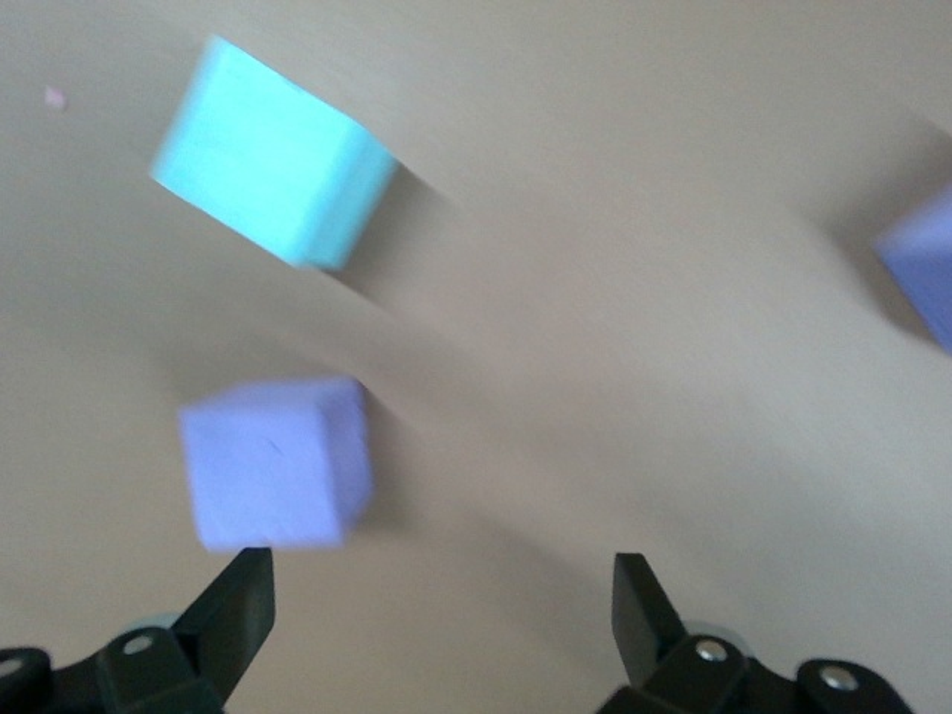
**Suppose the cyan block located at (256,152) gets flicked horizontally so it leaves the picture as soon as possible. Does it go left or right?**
left

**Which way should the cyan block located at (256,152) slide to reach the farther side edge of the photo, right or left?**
right

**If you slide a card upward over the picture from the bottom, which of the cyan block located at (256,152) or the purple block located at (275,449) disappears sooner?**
the purple block

